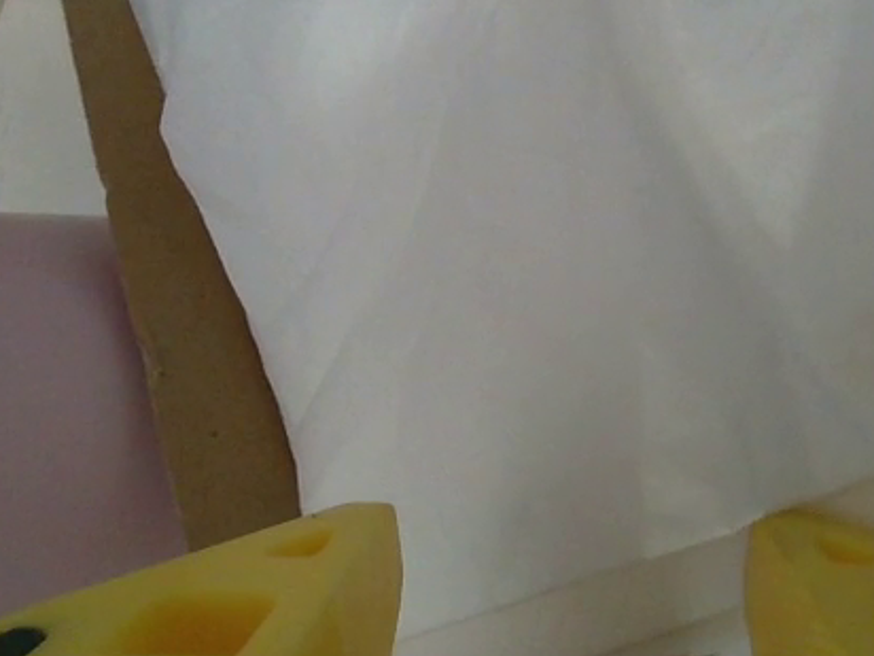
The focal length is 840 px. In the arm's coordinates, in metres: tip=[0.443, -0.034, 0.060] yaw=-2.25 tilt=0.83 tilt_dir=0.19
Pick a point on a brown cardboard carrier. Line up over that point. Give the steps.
Brown cardboard carrier: at (219, 425)
Where the gripper would land: (587, 539)
Offset right in the image ≈ -0.075 m
Offset up in the image ≈ 0.005 m
Image right, in the arm's axes = (cos(yaw), sin(yaw)) = (cos(-2.25), sin(-2.25)) = (-0.628, -0.778)
Image up, in the arm's axes = (-sin(yaw), cos(yaw)) = (0.778, -0.628)
Move = offset right × image right + offset up × image up = -0.075 × (-0.628, -0.778) + 0.005 × (0.778, -0.628) = (0.051, 0.055) m
New position = tip + move = (0.443, -0.034) + (0.051, 0.055) = (0.494, 0.021) m
Length of the move = √(0.051² + 0.055²) = 0.075 m
Lined up already (within 0.02 m)? 0.075 ≥ 0.02, so no
